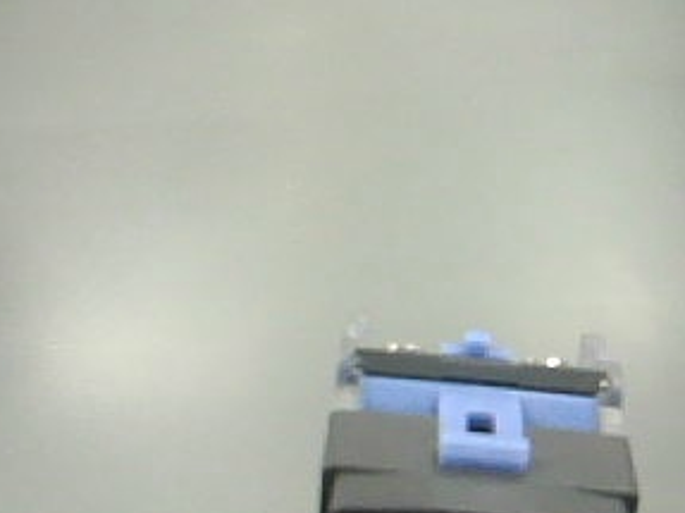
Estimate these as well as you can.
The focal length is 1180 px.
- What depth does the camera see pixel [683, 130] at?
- 1896 millimeters
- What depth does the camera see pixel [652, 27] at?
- 2128 millimeters
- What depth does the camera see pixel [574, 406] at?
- 126 millimeters
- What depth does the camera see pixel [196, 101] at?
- 2063 millimeters
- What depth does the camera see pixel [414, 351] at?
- 131 millimeters
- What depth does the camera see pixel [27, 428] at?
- 1537 millimeters
